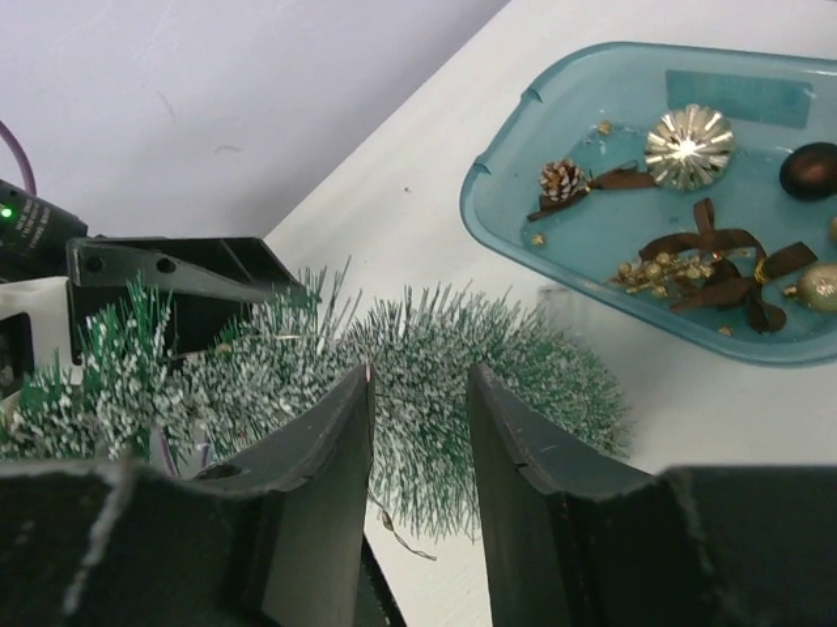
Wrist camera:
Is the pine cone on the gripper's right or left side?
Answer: right
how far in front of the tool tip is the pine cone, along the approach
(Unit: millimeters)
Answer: around 363 mm
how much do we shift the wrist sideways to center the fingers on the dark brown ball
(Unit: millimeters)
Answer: right by 313 mm
